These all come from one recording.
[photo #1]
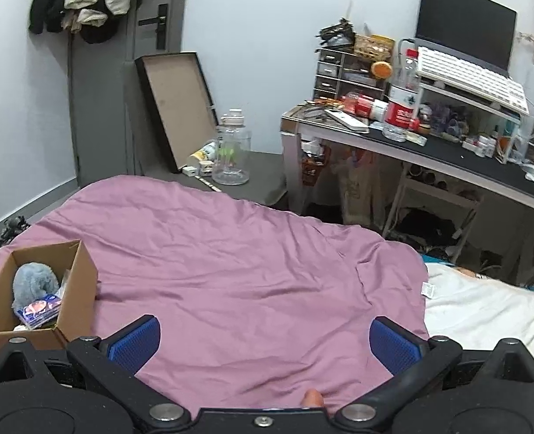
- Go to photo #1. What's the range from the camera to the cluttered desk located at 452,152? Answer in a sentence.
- From where the picture was taken, the cluttered desk located at 452,152 is about 734 mm away.
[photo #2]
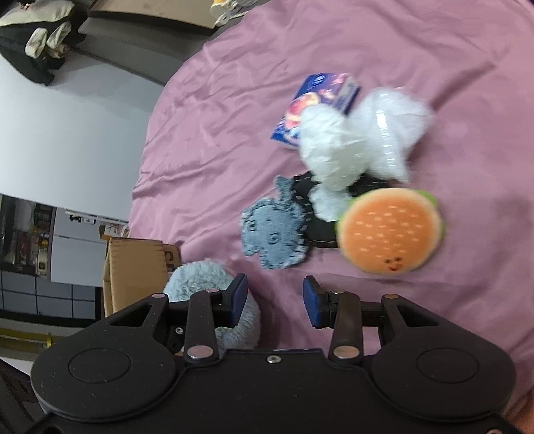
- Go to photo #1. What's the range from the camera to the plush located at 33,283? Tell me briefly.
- The depth of the plush located at 33,283 is 400 mm.
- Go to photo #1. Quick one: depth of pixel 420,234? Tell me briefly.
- Pixel 420,234 sits 1039 mm from the camera.
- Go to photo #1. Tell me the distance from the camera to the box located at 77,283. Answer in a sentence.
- Seen from the camera, the box located at 77,283 lies at a depth of 407 mm.
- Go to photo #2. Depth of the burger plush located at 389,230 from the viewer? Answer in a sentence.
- In camera coordinates, the burger plush located at 389,230 has a depth of 119 mm.
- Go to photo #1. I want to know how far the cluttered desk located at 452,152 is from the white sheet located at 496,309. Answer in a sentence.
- A straight line from the cluttered desk located at 452,152 to the white sheet located at 496,309 would be 404 mm long.
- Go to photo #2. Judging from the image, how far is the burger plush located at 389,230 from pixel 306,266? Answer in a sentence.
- The real-world distance between the burger plush located at 389,230 and pixel 306,266 is approximately 74 mm.
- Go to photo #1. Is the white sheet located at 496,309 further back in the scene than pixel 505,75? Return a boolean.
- False
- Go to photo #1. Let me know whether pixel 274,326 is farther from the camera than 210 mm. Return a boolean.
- True
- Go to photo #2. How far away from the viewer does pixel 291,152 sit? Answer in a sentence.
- From where the picture was taken, pixel 291,152 is about 209 mm away.
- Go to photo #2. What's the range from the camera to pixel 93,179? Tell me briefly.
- The z-distance from the camera to pixel 93,179 is 1121 mm.
